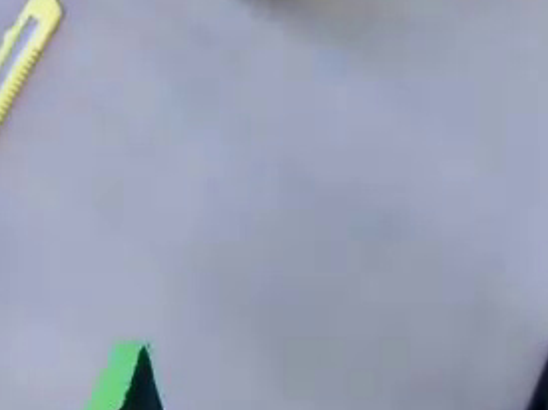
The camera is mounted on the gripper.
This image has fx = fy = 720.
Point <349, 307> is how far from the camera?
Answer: 15.7 inches
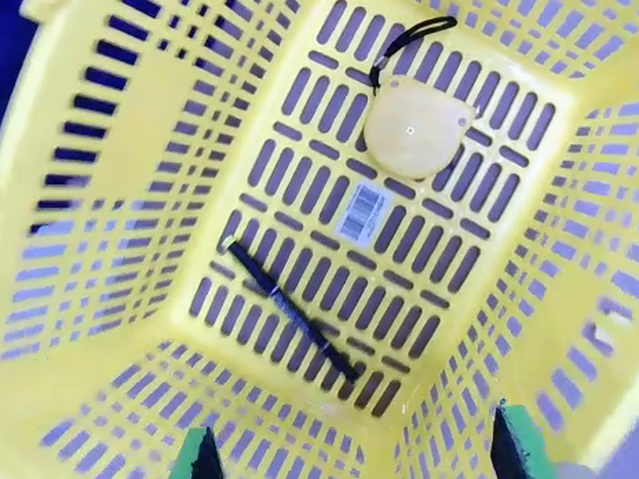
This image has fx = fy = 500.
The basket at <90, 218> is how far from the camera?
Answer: 8.9 inches
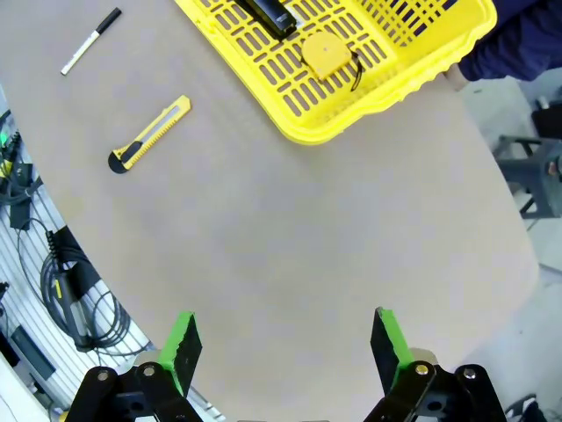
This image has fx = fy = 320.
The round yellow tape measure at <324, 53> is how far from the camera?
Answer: 14.7 inches
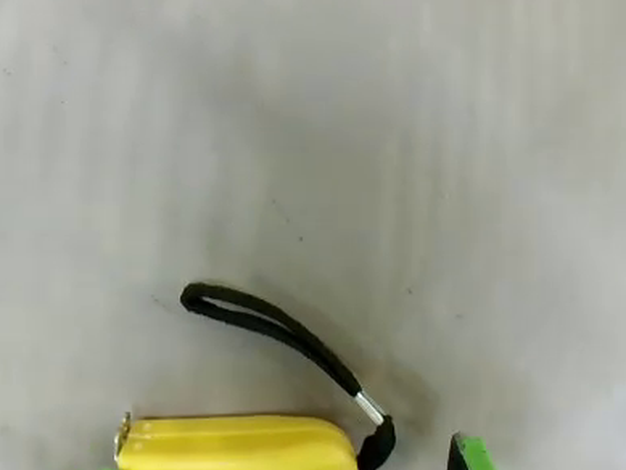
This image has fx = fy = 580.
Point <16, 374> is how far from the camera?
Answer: 5.5 inches
